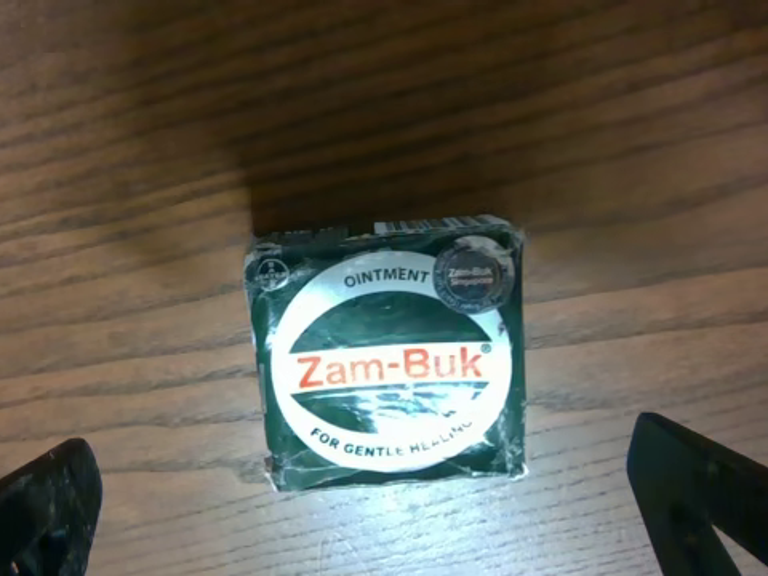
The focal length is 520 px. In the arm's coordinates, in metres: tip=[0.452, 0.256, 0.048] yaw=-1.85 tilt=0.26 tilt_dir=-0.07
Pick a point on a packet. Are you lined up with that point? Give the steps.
Packet: pixel (384, 306)
Spot straight below the gripper: (356, 411)
Error right in the picture ~ 0.006 m
Error up in the picture ~ 0.026 m
Picture right, in the arm's axes = (cos(yaw), sin(yaw)) = (cos(-1.85), sin(-1.85)) = (-0.276, -0.961)
Picture up, in the arm's axes = (-sin(yaw), cos(yaw)) = (0.961, -0.276)
Move = error right * picture right + error up * picture up = 0.006 * (-0.276, -0.961) + 0.026 * (0.961, -0.276) = (0.023, -0.013) m
Goal = tip + move = (0.452, 0.256) + (0.023, -0.013) = (0.475, 0.243) m
Distance to move = sqrt(0.023**2 + (-0.013)**2) = 0.026 m
Lined up (within 0.02 m)? 0.026 >= 0.02, so no
